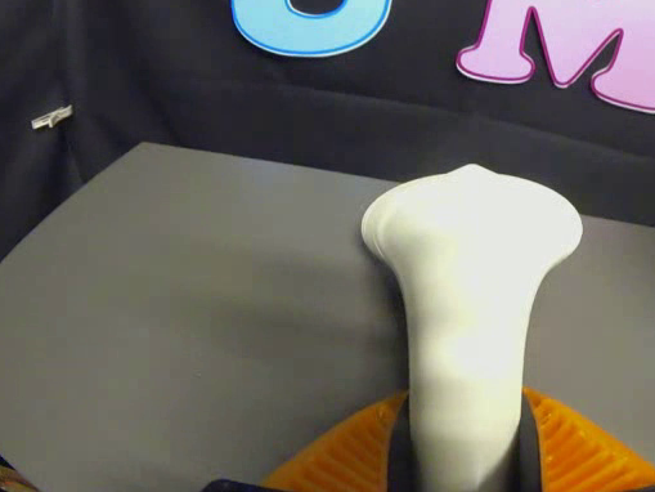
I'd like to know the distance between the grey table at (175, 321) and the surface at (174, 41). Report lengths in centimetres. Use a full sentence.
The actual distance between the grey table at (175, 321) and the surface at (174, 41) is close to 71.9cm.
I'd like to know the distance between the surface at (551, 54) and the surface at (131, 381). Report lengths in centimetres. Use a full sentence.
The actual distance between the surface at (551, 54) and the surface at (131, 381) is close to 66.6cm.
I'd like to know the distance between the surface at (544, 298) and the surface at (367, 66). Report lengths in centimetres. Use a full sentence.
The actual distance between the surface at (544, 298) and the surface at (367, 66) is close to 57.0cm.
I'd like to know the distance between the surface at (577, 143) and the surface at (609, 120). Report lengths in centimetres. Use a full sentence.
The actual distance between the surface at (577, 143) and the surface at (609, 120) is close to 7.4cm.
